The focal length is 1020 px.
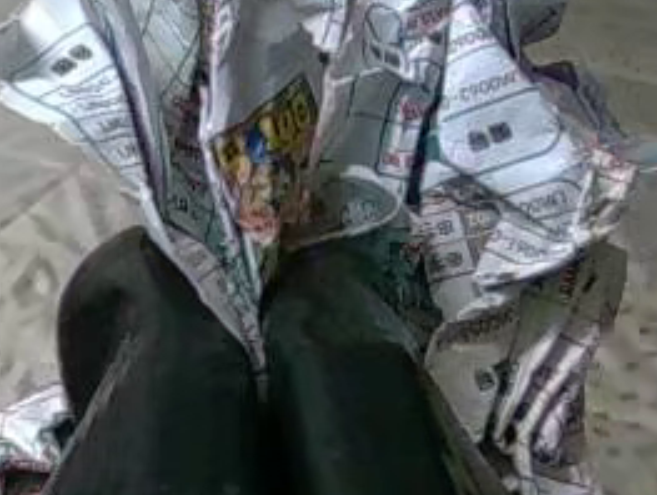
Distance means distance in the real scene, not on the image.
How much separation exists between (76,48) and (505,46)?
1.83 inches

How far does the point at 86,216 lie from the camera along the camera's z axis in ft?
2.400

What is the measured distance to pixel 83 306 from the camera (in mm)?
86

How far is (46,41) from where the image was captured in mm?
98

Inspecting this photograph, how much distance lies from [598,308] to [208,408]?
0.062 meters

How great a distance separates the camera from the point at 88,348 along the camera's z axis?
0.081m

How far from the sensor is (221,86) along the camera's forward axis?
0.295 feet

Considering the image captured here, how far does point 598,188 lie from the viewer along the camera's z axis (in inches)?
4.34

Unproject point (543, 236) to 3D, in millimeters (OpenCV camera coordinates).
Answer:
(22, -1, 110)

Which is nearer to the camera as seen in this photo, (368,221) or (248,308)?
(248,308)

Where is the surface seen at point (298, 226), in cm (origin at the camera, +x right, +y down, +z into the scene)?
(-0.3, -0.2, 9.9)

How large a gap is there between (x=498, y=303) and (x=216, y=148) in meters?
0.038

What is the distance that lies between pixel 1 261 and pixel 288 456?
0.667 m

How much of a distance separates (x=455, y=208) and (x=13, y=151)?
75.9 cm

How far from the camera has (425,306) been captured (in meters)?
0.109

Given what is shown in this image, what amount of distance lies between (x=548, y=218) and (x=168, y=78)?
0.043m

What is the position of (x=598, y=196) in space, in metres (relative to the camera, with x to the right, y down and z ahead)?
(0.027, -0.005, 0.110)

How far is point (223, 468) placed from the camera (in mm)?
64

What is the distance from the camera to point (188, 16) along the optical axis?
0.093 m
